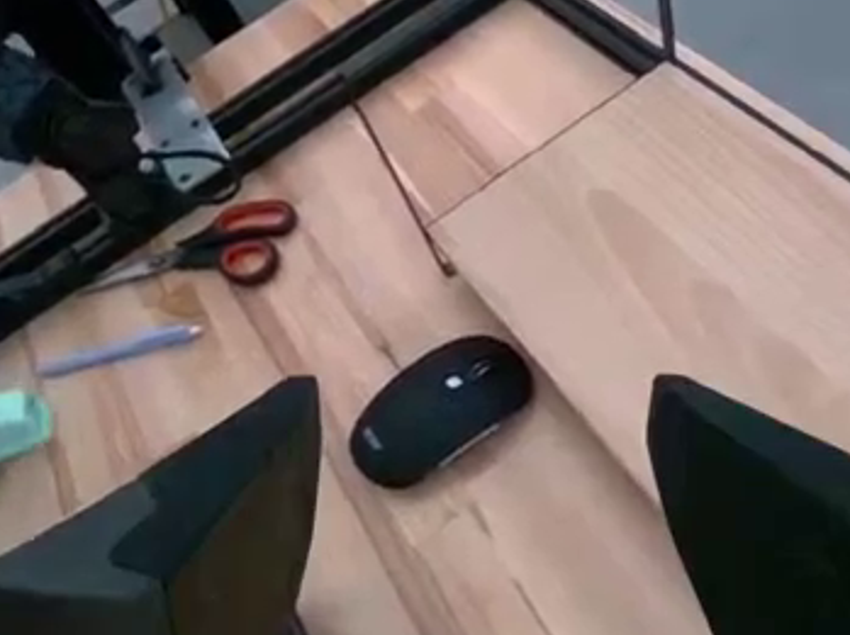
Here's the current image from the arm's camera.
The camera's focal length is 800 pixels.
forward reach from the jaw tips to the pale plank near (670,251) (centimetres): 32.7
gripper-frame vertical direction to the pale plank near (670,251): down
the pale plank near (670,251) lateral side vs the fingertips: right
